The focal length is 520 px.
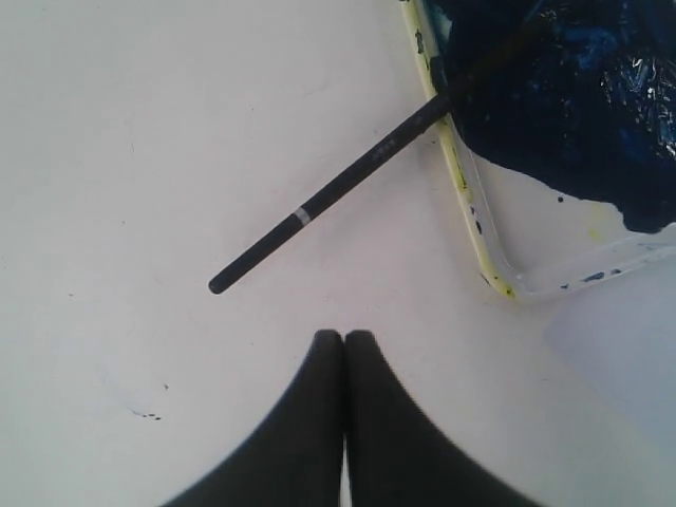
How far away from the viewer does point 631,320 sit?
1.039ft

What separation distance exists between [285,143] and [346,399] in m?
0.211

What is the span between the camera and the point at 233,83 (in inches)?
11.31

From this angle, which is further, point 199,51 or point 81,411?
point 199,51

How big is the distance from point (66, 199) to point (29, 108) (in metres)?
0.050

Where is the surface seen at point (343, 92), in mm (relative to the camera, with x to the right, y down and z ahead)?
(4, -79, 297)

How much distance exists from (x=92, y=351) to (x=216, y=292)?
0.243 ft

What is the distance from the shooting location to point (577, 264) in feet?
1.015

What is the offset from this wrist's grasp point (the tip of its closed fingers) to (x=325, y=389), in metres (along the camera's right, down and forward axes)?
(-0.004, -0.004, -0.030)

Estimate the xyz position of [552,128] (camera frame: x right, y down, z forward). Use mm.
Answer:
(129, -61, 314)

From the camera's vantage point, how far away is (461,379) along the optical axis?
0.974 feet

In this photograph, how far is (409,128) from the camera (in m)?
0.279

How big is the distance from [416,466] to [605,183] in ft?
0.983

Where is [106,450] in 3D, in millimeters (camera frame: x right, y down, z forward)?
(-116, 111, 265)

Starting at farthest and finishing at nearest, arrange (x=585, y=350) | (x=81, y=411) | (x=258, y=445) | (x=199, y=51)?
(x=585, y=350), (x=199, y=51), (x=81, y=411), (x=258, y=445)

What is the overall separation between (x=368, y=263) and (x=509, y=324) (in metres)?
0.091

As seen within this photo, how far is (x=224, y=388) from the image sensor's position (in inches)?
10.88

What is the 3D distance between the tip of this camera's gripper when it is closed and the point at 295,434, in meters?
0.044

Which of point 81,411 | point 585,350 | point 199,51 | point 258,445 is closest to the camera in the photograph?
point 258,445

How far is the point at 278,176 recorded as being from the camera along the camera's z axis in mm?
288

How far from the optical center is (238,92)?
0.943 feet

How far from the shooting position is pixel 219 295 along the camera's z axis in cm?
27.9

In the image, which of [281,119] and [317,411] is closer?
[317,411]

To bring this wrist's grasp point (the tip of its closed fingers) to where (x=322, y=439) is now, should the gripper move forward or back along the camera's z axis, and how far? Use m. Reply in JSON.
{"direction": "back", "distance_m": 0.045}

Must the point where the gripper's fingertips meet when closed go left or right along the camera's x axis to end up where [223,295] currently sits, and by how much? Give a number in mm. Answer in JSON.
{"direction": "left", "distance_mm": 63}

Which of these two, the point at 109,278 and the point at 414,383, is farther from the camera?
the point at 414,383

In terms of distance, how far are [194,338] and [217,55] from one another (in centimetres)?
15.4
